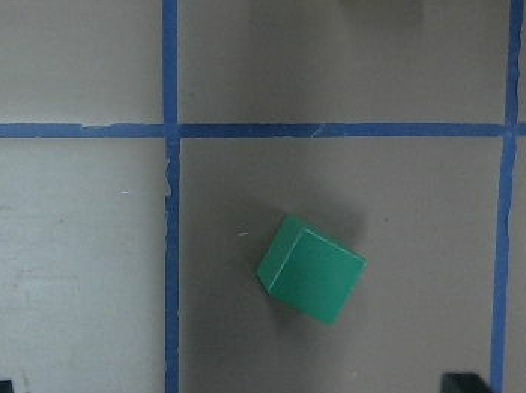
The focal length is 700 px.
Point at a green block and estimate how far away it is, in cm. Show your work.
Pixel: (305, 270)
Opposite edges: (270, 249), (350, 292)
Size in pixels = sqrt((350 - 270)^2 + (292 - 249)^2) = 91 px
Real size: about 5.9 cm
Depth = focal length * real size / size in pixels = 700 * 5.9 / 91 = 45.4 cm
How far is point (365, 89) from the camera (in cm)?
49.1
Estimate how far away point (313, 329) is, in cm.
50.6
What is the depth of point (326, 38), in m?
0.49
